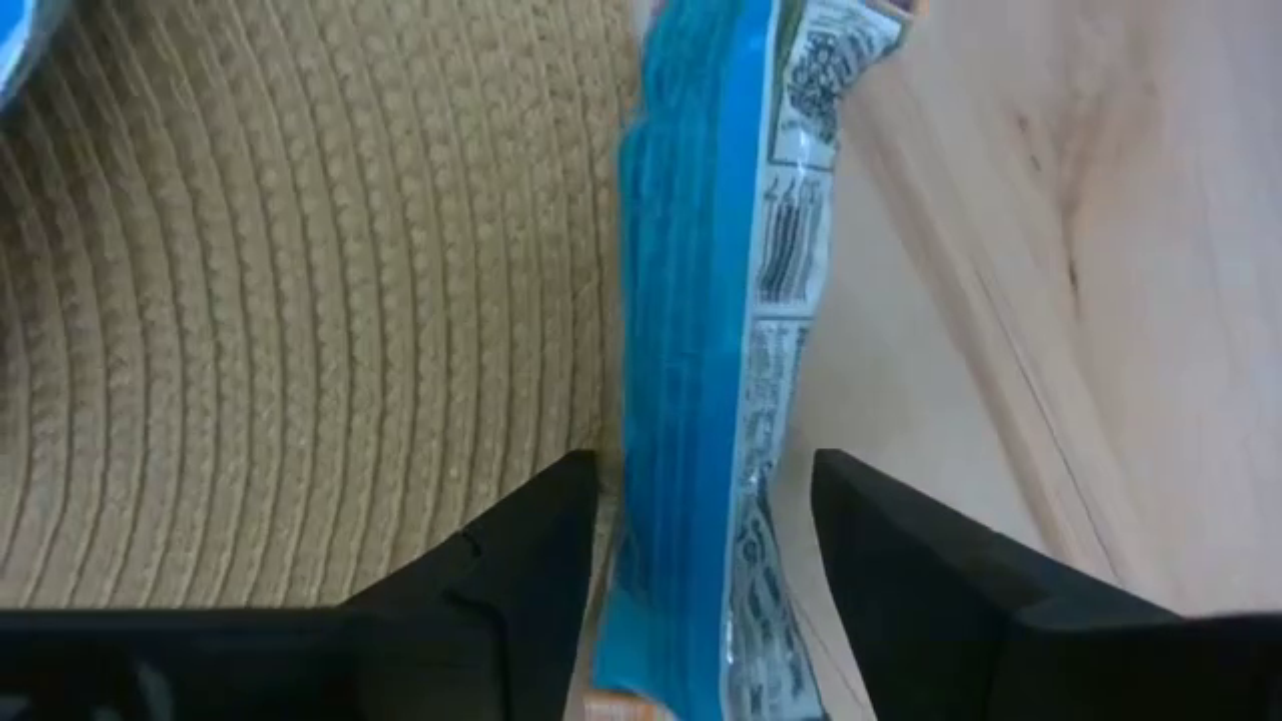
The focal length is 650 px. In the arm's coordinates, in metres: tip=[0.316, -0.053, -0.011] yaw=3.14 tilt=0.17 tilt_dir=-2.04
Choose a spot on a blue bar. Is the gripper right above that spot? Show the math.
Blue bar: pixel (702, 341)
Spot straight below the gripper: (707, 474)
Error right in the image ≈ -0.005 m
Error up in the image ≈ 0.027 m
Image right, in the arm's axes = (cos(yaw), sin(yaw)) = (cos(3.14), sin(3.14)) = (-1.000, 0.002)
Image up, in the arm's axes = (-sin(yaw), cos(yaw)) = (-0.002, -1.000)
Move = error right × image right + error up × image up = -0.005 × (-1.000, 0.002) + 0.027 × (-0.002, -1.000) = (0.005, -0.027) m
Goal = tip + move = (0.316, -0.053) + (0.005, -0.027) = (0.321, -0.080) m
Distance to move = √(0.005² + (-0.027)²) = 0.027 m
Lined up (within 0.02 m)? 0.027 ≥ 0.02, so no
